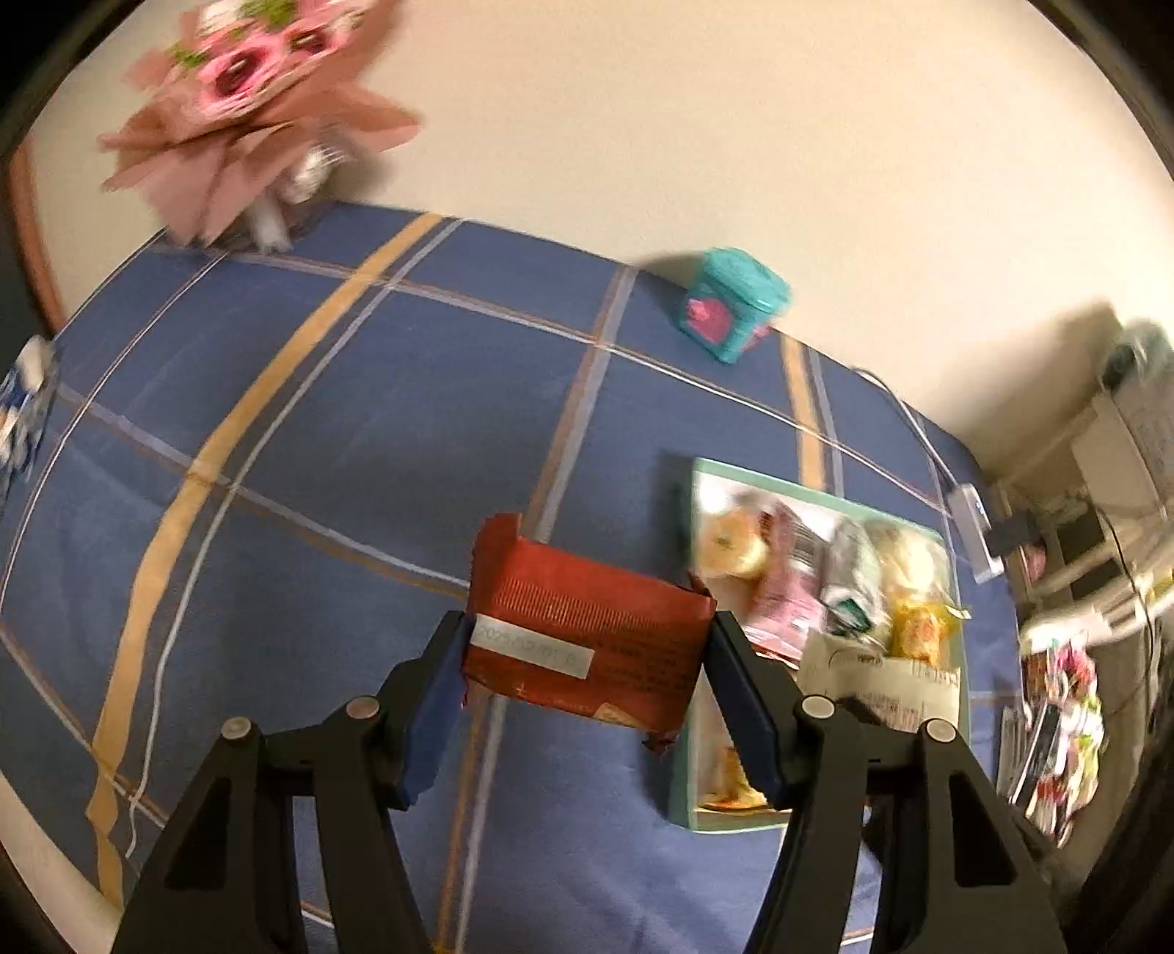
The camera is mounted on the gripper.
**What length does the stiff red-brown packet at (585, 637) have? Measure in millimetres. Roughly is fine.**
61 millimetres

